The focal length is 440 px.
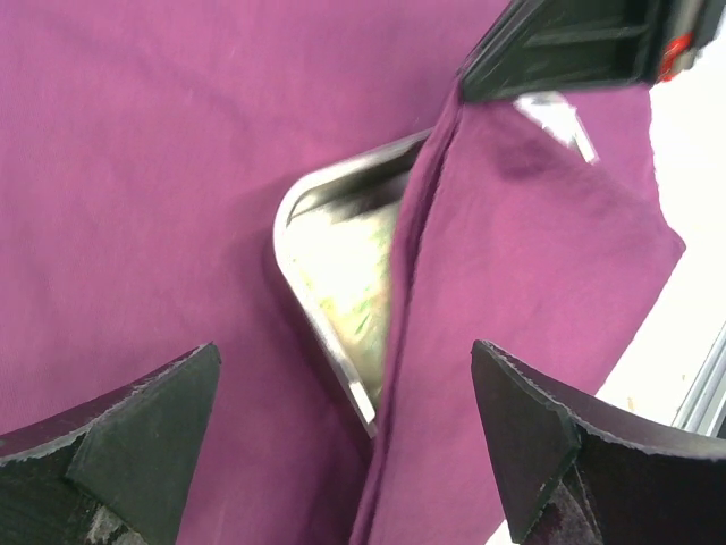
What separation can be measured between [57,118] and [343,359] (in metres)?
0.154

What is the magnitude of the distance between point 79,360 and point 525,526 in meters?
0.163

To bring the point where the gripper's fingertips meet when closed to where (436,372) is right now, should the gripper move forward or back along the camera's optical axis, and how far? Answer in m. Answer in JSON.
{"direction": "forward", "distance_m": 0.048}

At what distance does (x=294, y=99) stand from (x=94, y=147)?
0.335ft

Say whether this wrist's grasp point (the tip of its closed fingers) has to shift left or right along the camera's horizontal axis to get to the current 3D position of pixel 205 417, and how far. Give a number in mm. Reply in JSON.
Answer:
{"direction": "left", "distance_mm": 42}

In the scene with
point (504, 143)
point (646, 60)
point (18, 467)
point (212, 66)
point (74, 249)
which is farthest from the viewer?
point (504, 143)

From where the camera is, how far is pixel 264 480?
19.2 cm

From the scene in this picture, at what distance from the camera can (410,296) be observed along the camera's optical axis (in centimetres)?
20.1

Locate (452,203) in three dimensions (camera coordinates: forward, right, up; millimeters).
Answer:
(225, 42, 37)

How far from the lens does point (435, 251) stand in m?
0.214

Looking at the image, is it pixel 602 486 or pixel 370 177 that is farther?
pixel 370 177

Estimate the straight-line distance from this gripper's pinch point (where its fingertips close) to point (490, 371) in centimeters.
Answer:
4.8

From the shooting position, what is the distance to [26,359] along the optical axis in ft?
0.522

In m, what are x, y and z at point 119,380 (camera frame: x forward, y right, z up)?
(0.173, -0.099, -0.041)

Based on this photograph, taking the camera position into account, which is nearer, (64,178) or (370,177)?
(64,178)

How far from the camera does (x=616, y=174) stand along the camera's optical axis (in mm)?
393

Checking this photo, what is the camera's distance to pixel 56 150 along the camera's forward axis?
0.178 metres

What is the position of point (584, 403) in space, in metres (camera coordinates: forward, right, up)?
(0.092, 0.045, -0.027)

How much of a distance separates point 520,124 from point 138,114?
0.199 meters

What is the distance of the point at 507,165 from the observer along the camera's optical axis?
25.2 cm

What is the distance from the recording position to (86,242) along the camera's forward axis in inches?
6.95

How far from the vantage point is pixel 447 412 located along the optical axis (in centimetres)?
19.4

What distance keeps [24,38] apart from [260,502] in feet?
0.715

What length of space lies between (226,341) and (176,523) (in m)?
0.091

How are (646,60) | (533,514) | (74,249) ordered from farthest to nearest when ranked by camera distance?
(646,60)
(74,249)
(533,514)

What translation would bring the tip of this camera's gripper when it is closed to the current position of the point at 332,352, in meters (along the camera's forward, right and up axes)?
(0.026, -0.007, -0.006)

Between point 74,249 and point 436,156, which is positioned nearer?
point 74,249
